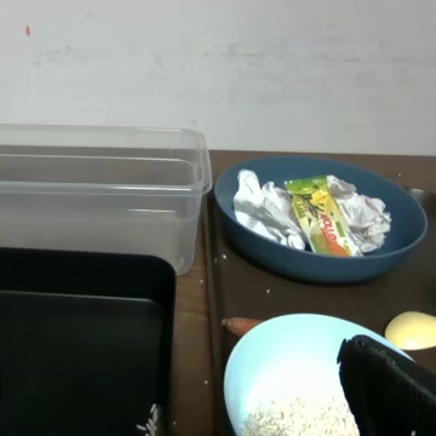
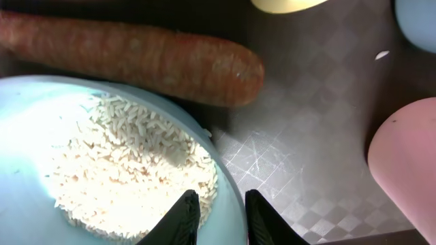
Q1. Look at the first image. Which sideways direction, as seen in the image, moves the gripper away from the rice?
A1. left

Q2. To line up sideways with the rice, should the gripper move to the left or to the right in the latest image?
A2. left

